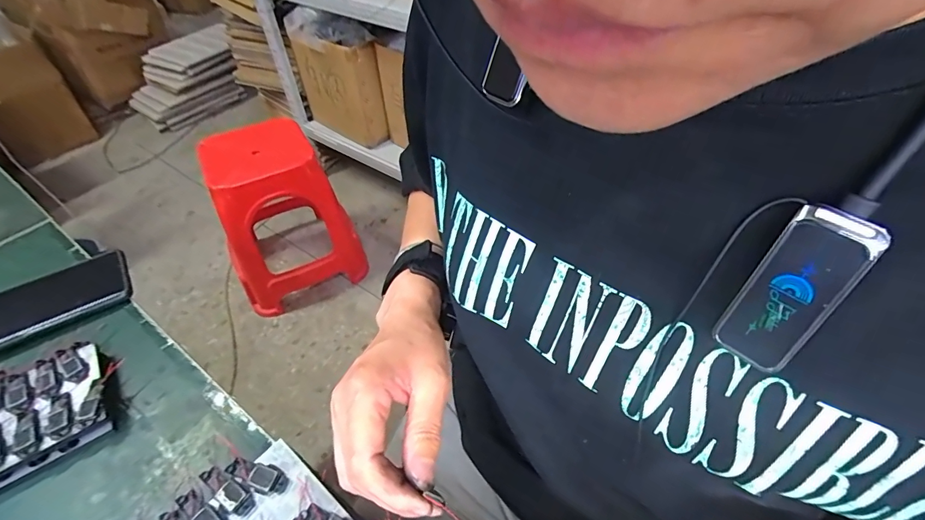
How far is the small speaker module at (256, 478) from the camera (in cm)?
27.9
